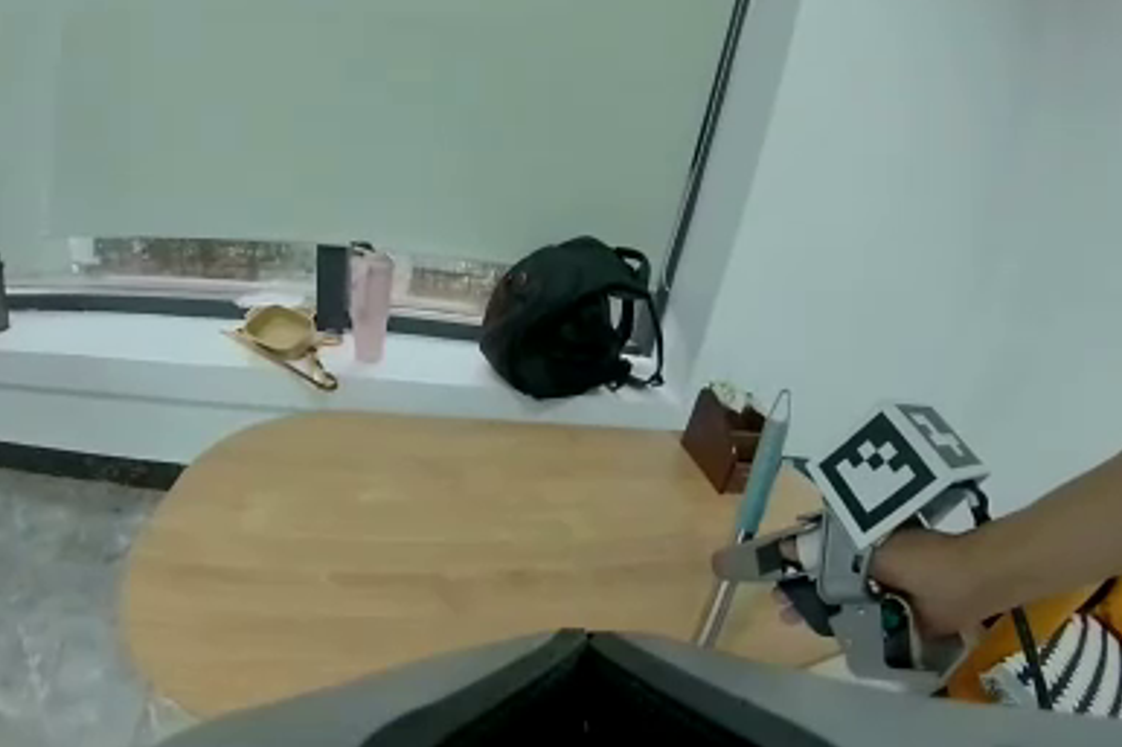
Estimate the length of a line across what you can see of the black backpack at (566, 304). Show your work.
Actual size ≈ 33.6 cm
Endpoints: (558, 246), (578, 392)
Size in pixels = √((578 − 558)² + (392 − 246)²) = 147 px
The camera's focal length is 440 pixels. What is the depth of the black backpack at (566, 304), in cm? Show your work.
Distance from the camera = focal length × actual size ÷ size in pixels = 440 × 33.6 ÷ 147 = 100.6 cm
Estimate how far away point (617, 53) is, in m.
0.876
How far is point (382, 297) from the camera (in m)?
0.911
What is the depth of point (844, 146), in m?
0.887
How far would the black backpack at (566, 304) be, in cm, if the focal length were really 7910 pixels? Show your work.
Distance from the camera = focal length × actual size ÷ size in pixels = 7910 × 33.6 ÷ 147 = 1808.0 cm
